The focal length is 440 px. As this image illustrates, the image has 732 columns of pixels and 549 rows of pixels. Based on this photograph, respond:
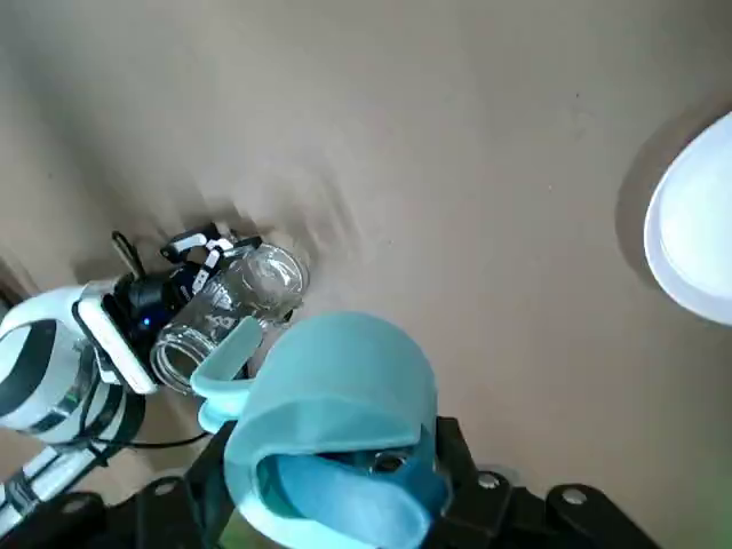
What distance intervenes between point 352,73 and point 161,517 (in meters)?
0.348

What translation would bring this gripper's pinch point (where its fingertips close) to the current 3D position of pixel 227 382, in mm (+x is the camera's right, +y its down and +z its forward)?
(-45, -14, 13)

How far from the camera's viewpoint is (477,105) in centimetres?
34.6

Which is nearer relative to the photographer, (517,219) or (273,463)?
(273,463)

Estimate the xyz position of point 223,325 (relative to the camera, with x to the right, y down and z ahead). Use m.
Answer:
(-0.135, 0.046, 0.415)

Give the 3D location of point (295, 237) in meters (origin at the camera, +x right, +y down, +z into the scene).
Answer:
(-0.074, -0.041, 0.459)

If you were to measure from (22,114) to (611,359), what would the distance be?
0.669m

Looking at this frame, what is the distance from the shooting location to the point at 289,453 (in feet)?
0.375

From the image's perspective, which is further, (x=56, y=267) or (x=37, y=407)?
(x=56, y=267)

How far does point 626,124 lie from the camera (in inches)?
12.67

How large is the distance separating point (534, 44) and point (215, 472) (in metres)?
0.336

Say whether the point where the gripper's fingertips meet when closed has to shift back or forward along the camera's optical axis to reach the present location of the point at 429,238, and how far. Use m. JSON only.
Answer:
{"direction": "forward", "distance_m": 0.259}

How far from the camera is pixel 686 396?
16.38 inches

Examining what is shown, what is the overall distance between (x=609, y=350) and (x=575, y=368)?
0.122 ft

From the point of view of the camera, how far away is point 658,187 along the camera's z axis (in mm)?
323

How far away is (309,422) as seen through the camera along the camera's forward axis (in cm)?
11.4

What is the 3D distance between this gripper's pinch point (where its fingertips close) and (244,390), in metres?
0.039

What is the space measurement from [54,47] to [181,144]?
0.151 meters

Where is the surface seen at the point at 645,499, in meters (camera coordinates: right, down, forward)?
(0.312, 0.250, 0.493)

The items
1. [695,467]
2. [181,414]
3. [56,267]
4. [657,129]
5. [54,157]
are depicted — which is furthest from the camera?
[181,414]

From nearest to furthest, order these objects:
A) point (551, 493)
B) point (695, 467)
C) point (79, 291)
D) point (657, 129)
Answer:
point (551, 493), point (657, 129), point (79, 291), point (695, 467)

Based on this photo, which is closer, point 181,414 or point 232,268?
point 232,268

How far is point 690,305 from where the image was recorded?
362mm

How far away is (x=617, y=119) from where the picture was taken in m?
0.322

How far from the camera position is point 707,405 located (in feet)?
1.359

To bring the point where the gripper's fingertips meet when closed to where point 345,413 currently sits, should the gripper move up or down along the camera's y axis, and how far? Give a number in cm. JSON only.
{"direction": "up", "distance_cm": 2.0}

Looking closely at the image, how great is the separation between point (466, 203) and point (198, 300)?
0.861 ft
